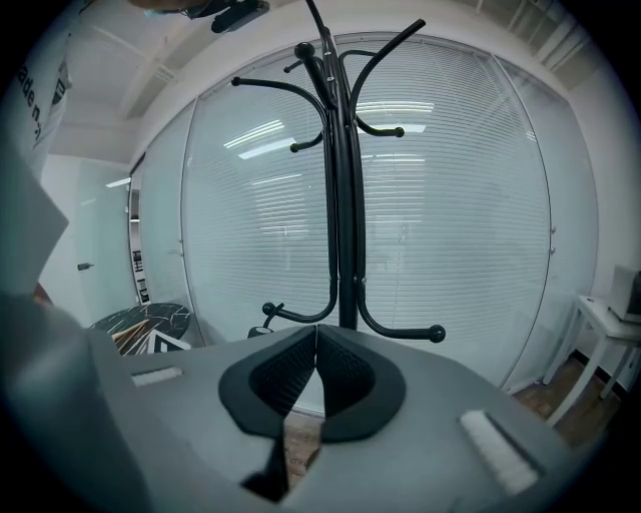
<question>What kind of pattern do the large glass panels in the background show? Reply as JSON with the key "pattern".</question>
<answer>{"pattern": "horizontal stripes"}</answer>
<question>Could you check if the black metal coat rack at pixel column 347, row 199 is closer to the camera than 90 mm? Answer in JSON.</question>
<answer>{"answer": false}</answer>
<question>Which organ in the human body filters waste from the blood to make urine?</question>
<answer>The kidney</answer>
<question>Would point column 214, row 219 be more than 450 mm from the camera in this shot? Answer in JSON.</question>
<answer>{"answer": true}</answer>
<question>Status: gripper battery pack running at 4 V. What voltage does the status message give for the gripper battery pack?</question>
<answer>The battery pack is running at 4 V.</answer>
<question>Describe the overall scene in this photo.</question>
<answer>This is a fisheye view of a bright indoor space, seen from a gripper whose grey body and black jaws fill the bottom of the frame. A dark stand with curved arms rises in front of glass panels. There is a white table at the right and a dark, patterned round surface at the left.</answer>
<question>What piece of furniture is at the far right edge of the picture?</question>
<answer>It is a white table.</answer>
